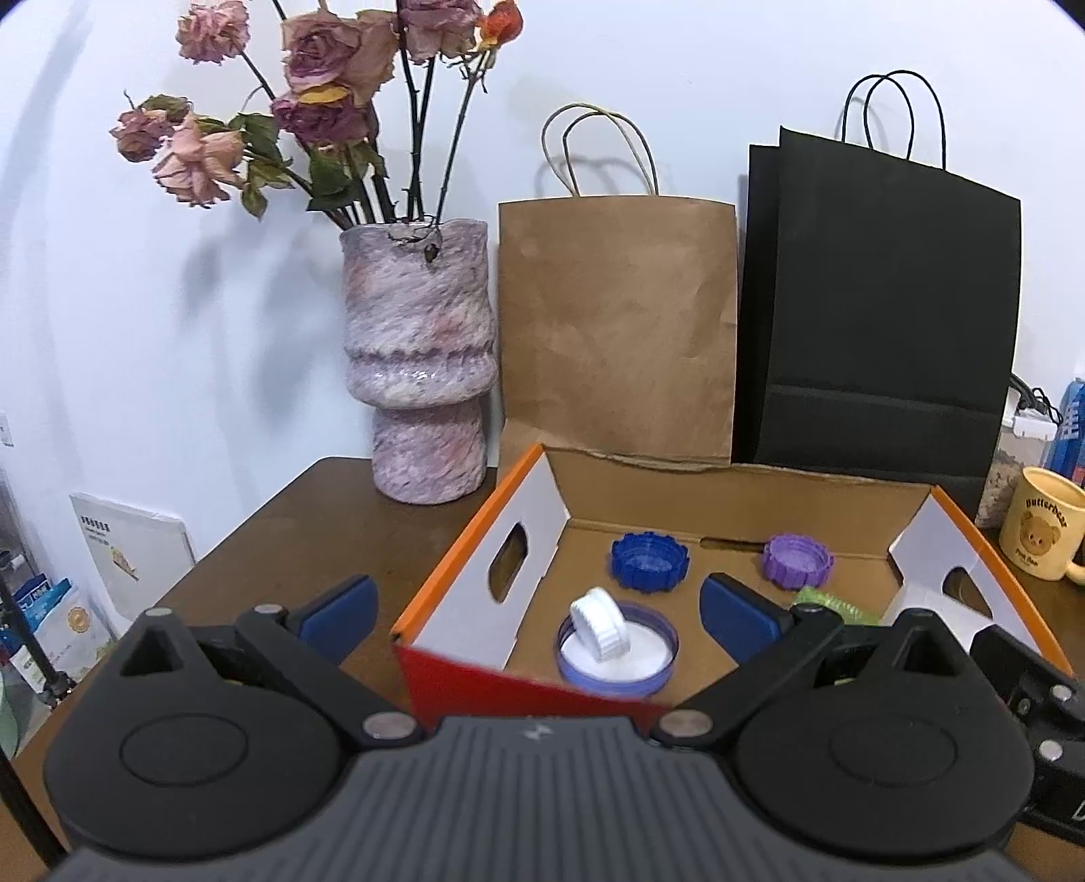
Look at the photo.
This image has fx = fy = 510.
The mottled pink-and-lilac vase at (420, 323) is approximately 0.124m in width.
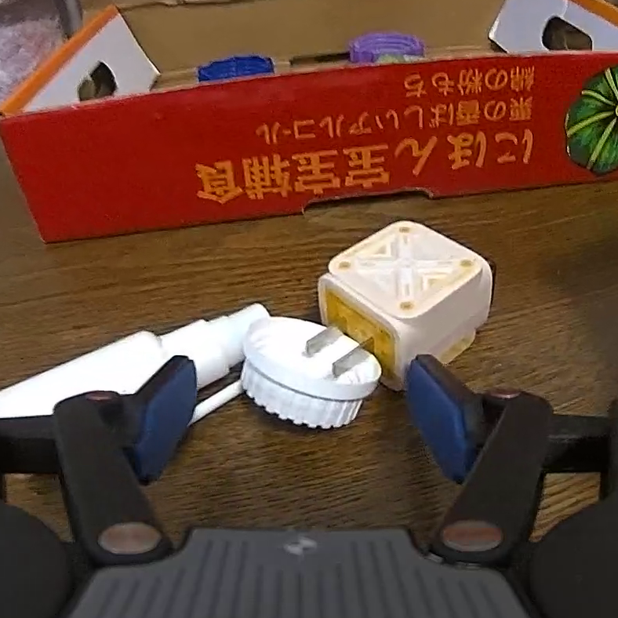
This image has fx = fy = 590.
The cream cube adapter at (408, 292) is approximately 0.051m in width.
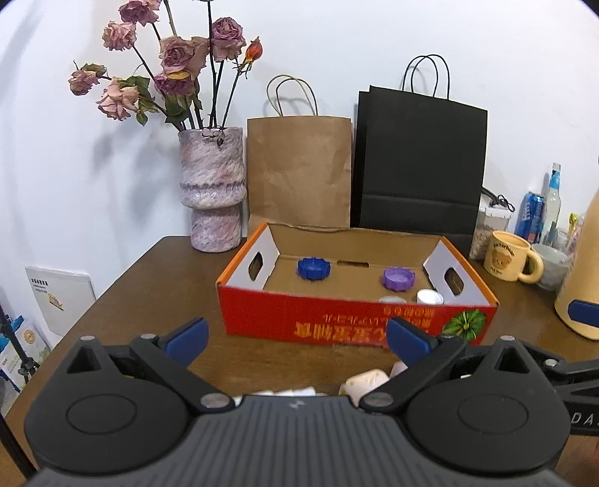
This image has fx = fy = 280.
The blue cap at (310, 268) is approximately 0.054m in width.
